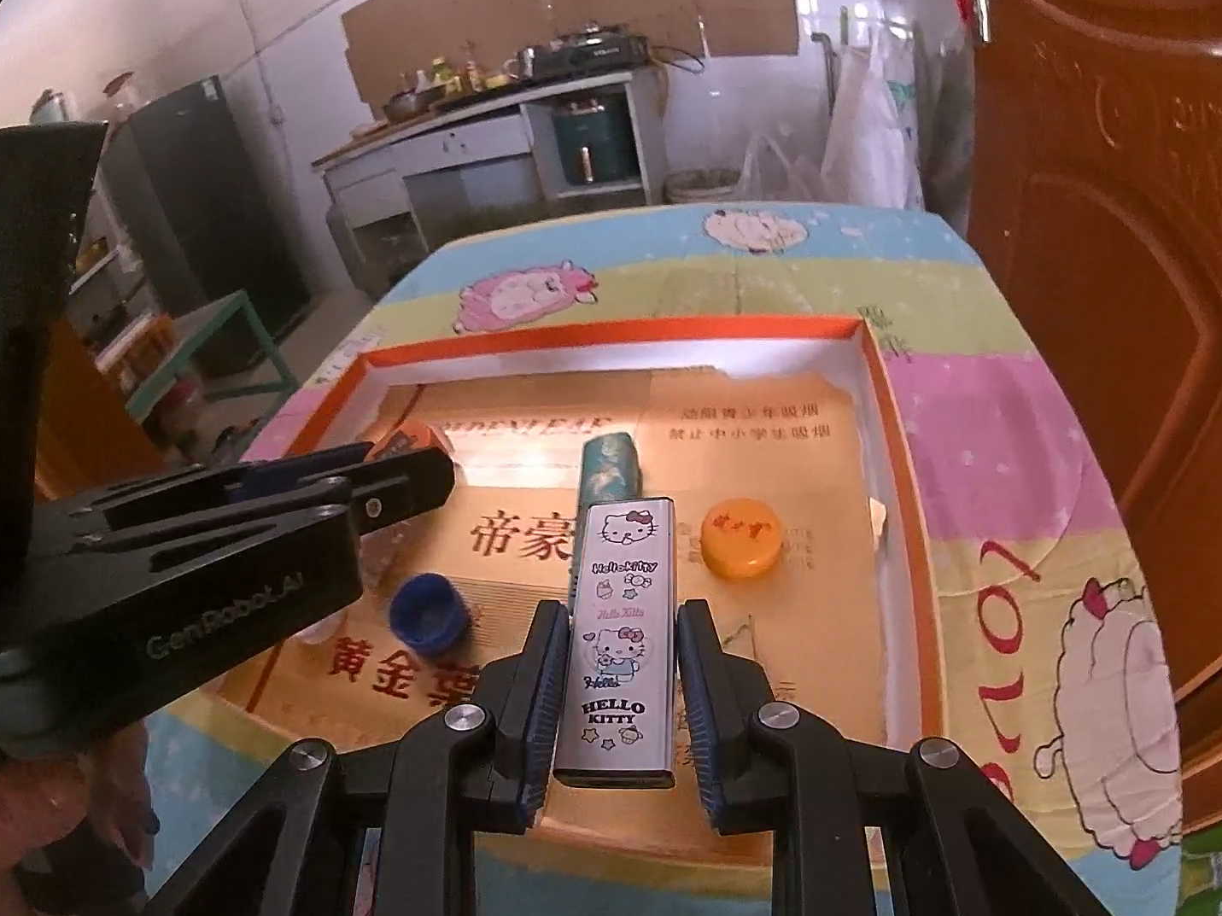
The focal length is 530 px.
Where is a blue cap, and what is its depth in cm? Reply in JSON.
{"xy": [429, 617], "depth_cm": 19.0}
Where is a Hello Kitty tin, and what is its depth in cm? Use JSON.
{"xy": [615, 740], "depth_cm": 9.8}
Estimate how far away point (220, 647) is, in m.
0.06
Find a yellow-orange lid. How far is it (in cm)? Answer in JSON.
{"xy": [743, 533], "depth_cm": 18.2}
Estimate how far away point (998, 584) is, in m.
0.16
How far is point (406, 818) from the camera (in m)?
0.05
